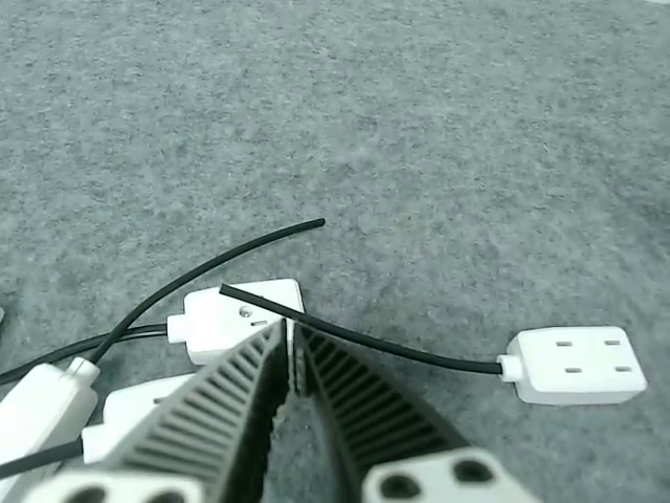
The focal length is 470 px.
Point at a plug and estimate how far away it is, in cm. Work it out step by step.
Location: (561, 366)
Endpoints: (571, 327), (572, 403)
Span in pixels = √((572 − 571)² + (403 − 327)²) = 76 px
Actual span ≈ 3.1 cm
Distance = focal length × actual span ÷ span in pixels = 470 × 3.1 ÷ 76 = 19.2 cm
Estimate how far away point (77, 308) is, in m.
0.21
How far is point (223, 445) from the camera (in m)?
0.08
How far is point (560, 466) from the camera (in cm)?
18.2
